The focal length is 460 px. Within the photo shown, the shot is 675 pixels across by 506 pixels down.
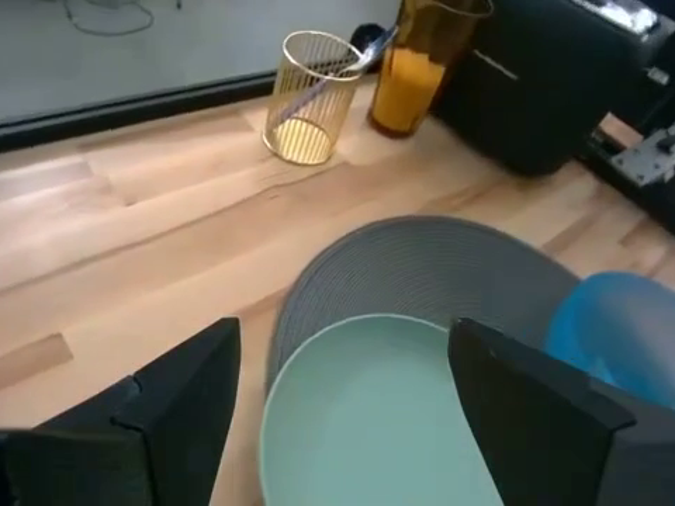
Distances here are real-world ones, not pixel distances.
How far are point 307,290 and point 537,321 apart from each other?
222mm

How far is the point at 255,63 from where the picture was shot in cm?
221.2

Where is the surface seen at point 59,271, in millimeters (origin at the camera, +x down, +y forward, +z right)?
(14, 324, -208)

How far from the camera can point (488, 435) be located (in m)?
0.090

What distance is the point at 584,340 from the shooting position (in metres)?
0.410

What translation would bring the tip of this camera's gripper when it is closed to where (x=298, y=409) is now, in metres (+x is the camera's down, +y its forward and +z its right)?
(0.085, 0.194, -0.029)

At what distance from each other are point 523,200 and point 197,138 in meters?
0.381

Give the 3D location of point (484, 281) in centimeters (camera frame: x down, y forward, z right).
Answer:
(2.8, 45.0, 14.1)

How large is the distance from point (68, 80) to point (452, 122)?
1.776 m

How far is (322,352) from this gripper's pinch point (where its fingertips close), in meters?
0.223

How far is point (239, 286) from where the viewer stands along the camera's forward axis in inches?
14.32

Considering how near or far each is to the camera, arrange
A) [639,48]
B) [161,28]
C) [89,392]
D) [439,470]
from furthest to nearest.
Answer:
[161,28] → [639,48] → [439,470] → [89,392]

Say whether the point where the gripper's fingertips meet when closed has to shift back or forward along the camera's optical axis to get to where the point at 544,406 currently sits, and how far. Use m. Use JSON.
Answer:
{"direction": "back", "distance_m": 0.038}

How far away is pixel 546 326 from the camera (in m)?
0.437

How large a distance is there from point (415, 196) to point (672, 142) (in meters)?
0.460

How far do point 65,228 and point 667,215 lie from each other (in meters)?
0.694

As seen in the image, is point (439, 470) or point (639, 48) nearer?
point (439, 470)

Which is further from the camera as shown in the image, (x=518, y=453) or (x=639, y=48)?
(x=639, y=48)

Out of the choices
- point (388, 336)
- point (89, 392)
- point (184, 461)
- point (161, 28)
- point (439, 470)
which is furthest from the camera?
point (161, 28)

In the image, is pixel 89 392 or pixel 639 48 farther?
pixel 639 48

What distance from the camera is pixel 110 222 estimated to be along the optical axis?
0.364 m

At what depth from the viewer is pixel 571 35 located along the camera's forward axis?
47.2 centimetres

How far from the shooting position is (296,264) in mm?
394

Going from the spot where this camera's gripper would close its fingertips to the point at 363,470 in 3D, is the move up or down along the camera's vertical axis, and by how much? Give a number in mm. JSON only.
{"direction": "down", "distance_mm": 122}

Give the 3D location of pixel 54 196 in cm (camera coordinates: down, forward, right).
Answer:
(-4.8, 36.3, -23.7)

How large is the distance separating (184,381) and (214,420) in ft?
0.058

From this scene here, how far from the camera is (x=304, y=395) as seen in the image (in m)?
0.310
